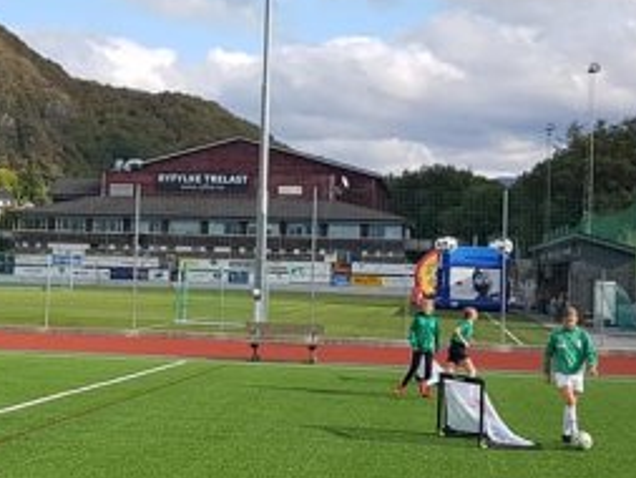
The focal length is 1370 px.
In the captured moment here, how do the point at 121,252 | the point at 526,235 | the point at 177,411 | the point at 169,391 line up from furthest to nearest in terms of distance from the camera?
the point at 121,252, the point at 526,235, the point at 169,391, the point at 177,411

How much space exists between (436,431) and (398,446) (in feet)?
6.29

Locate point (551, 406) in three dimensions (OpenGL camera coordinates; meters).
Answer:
(3.69, -2.69, -22.62)

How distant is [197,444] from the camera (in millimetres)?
14990

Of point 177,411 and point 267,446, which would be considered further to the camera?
point 177,411

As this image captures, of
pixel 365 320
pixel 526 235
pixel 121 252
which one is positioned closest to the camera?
pixel 365 320

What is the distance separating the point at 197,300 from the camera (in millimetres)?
57953

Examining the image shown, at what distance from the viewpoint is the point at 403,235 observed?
76.8 metres

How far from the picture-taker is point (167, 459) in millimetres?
13569

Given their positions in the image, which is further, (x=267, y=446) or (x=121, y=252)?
(x=121, y=252)

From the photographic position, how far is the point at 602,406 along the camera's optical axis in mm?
22815

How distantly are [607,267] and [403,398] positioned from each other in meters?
37.6

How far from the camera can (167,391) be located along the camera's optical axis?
22.1 meters

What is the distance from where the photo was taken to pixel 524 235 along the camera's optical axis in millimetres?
61346

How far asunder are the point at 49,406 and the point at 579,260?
46519mm

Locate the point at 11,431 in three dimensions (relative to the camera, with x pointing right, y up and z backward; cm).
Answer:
(-353, -222, -1551)

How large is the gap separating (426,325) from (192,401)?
4.69 meters

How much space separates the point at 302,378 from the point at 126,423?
9770 mm

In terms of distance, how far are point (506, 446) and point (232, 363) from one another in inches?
585

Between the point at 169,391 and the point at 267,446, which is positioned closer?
the point at 267,446

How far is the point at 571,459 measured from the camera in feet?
49.8

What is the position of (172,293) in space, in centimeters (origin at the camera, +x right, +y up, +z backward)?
(-706, -262, -6611)

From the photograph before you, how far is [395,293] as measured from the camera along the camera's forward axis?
70550mm
